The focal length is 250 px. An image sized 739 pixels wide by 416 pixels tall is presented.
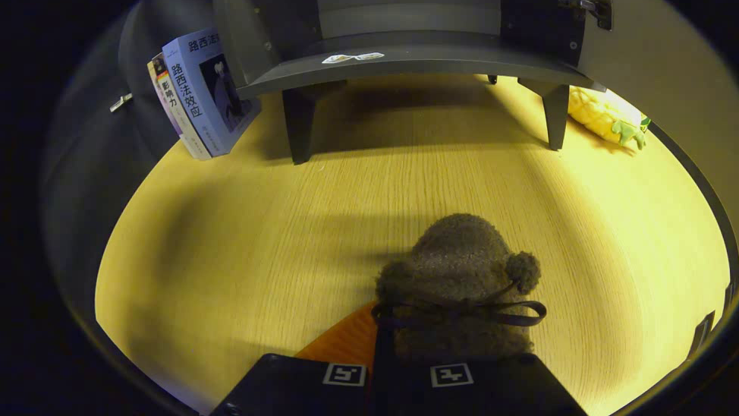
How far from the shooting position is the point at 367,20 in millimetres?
347

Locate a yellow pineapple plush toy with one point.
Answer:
[608,118]

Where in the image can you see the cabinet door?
(642, 70)

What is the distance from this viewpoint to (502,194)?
22.1 centimetres

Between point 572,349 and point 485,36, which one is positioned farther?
point 485,36

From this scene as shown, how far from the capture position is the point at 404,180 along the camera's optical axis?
25.4 centimetres

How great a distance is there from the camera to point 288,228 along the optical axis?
0.235 metres

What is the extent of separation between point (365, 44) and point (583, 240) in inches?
14.12

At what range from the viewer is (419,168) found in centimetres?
26.4

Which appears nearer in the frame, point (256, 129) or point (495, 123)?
point (495, 123)

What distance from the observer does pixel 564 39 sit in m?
0.158

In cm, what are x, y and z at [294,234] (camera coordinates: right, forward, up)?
(-7.2, 22.9, -2.9)

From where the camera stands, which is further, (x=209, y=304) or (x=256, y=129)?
(x=256, y=129)

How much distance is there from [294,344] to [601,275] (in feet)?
0.871

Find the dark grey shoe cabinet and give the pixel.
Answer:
[407, 61]

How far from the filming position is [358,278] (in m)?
0.191

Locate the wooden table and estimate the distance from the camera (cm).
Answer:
[232, 244], 23.2 cm

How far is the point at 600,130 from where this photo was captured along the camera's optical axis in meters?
0.233

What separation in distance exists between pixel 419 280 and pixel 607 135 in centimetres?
38.3

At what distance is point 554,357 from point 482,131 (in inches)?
12.26

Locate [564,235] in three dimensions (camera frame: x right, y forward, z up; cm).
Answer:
(17.7, 17.5, -3.1)

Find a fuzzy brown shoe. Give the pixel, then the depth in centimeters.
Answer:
(456, 275), 11.2 centimeters
